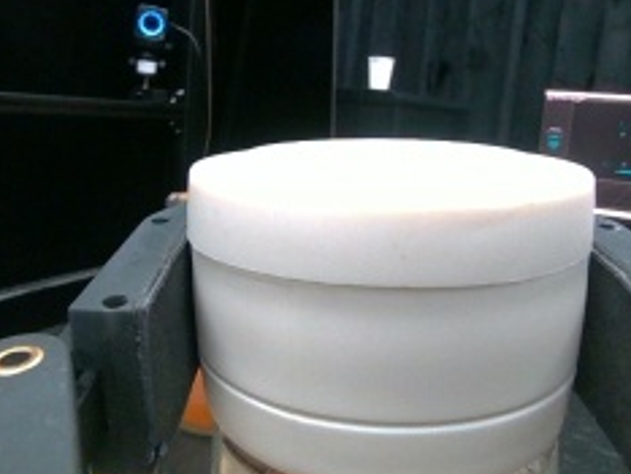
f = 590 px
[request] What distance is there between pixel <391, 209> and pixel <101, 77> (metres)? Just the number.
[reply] 1.45
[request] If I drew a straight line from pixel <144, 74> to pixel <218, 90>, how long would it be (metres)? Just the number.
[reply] 0.21
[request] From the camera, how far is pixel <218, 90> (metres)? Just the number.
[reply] 1.54
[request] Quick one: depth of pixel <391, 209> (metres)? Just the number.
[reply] 0.06
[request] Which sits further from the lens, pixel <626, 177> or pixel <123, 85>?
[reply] pixel <626, 177>
